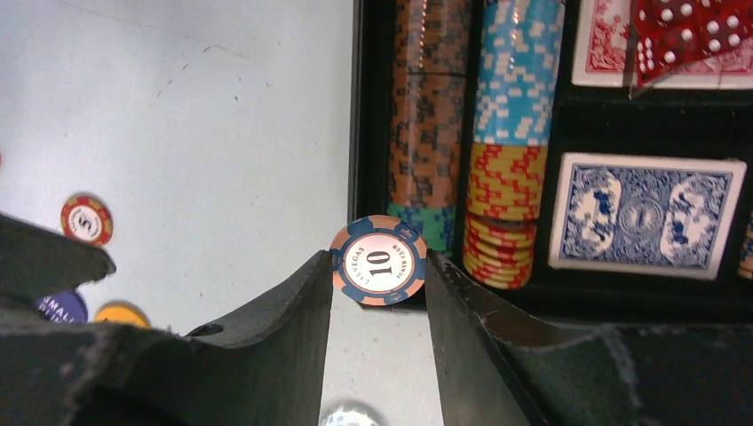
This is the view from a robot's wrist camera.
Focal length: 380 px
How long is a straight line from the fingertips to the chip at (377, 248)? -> 0.5 cm
